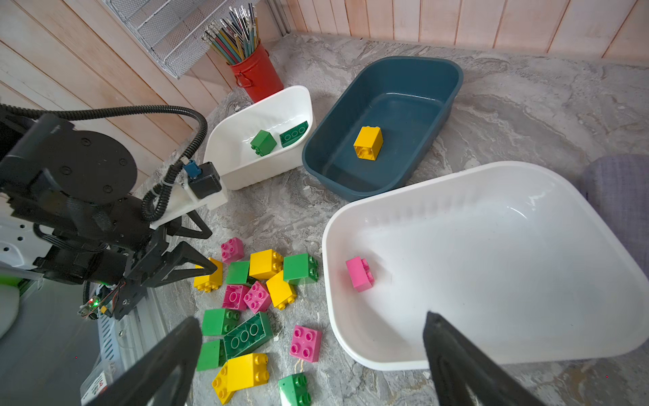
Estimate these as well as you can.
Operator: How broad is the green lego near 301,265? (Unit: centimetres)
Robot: That'd be about 5 cm.
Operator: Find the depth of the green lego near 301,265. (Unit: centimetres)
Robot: That's 31 cm.
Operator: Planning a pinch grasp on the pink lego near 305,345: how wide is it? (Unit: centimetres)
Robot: Around 4 cm, I'd say.
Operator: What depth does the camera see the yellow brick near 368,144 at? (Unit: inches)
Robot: Roughly 14 in from the viewpoint.
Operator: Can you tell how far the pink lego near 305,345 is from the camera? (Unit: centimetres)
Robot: It's 27 cm away.
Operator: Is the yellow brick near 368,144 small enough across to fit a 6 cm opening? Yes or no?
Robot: yes
